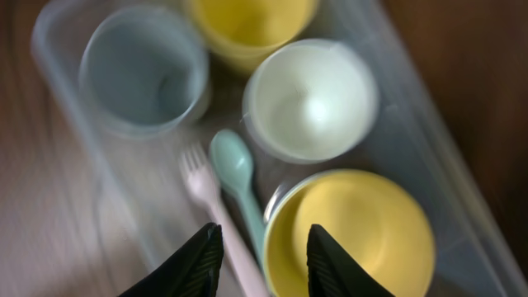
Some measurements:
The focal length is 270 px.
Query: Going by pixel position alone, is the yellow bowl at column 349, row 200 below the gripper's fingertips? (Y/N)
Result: N
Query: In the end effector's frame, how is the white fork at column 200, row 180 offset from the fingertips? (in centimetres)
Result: 5.8 to the left, 6.2 down, 14.5 forward
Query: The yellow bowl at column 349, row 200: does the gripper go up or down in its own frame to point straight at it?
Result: down
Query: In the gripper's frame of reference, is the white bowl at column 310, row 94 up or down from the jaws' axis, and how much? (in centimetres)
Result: 2.9 up
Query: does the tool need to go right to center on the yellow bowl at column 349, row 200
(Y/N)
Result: Y
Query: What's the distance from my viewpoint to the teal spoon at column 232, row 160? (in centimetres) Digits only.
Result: 25.3
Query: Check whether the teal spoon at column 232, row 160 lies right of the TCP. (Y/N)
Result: N
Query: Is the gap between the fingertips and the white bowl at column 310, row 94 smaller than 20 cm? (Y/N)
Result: Y
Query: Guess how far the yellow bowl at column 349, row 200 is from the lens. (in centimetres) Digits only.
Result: 23.0
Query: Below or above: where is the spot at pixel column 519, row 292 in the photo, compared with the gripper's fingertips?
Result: below
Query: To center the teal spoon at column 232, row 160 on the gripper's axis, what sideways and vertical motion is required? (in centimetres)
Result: 2.9 to the left, 4.5 down
